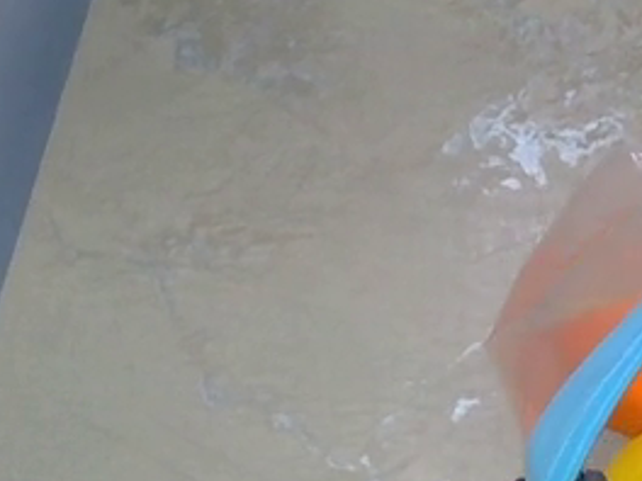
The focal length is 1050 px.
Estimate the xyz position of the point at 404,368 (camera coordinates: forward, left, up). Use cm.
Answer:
(43.9, -3.5, -5.3)

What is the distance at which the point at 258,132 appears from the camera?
1.637ft

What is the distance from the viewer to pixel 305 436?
445 millimetres

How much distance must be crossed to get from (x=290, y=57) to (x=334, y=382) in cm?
15.6

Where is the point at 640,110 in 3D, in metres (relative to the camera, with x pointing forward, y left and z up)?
(0.439, -0.137, 0.057)

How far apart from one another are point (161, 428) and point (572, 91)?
8.92 inches

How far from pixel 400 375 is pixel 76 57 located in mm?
226

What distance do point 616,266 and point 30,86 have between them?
293 millimetres

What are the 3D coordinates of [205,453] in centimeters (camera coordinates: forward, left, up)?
(45.7, 4.5, -8.9)

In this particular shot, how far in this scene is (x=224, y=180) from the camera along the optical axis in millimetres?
497

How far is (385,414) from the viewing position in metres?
0.435

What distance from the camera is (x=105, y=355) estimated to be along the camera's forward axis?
1.602ft

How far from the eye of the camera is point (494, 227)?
0.445 meters

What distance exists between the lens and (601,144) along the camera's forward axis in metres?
0.441

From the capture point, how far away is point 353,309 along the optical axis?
17.91 inches

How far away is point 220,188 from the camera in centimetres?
49.7

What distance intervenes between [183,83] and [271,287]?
0.365ft

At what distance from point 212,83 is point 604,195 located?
191 mm
